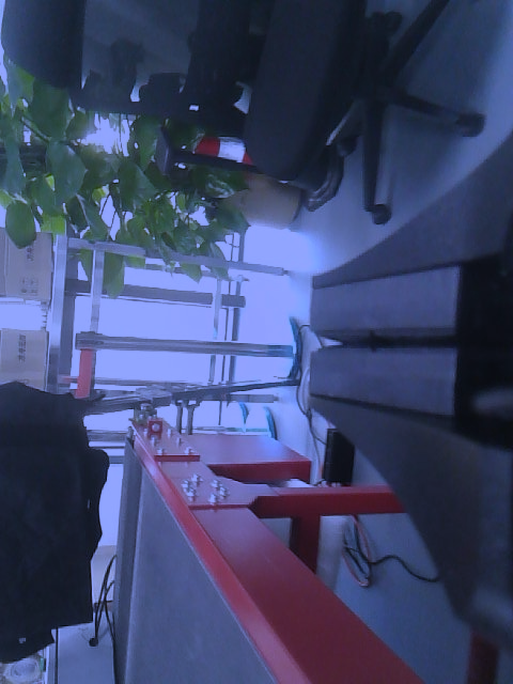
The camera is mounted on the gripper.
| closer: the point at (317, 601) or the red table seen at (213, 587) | point at (317, 601) |
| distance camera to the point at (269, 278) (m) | 2.47 |
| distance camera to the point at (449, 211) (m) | 0.07 |
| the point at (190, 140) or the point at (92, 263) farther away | point at (92, 263) |
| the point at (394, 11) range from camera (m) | 1.63 |
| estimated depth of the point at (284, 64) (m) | 1.29 |
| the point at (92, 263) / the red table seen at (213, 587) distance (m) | 1.66 |
